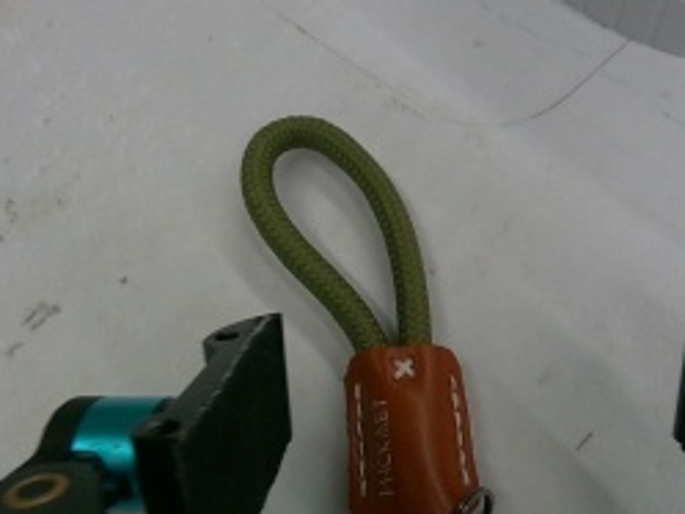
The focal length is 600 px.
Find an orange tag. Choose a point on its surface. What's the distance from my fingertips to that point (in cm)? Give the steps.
Where the fingertips would meet: pixel (467, 364), depth: about 11.2 cm
Orange tag: pixel (411, 441), depth: about 11.1 cm
Forward = object depth - fingertip depth = 11.1 - 11.2 = -0.1 cm
Right of the fingertips: about -1.1 cm
Down from the fingertips: about 1.4 cm
Straight-line distance = sqrt(forward^2 + right^2 + down^2) = sqrt((-0.1)^2 + (-1.1)^2 + 1.4^2) = 1.8 cm
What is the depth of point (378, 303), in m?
0.13
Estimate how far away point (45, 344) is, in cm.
13.9
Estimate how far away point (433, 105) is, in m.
0.15
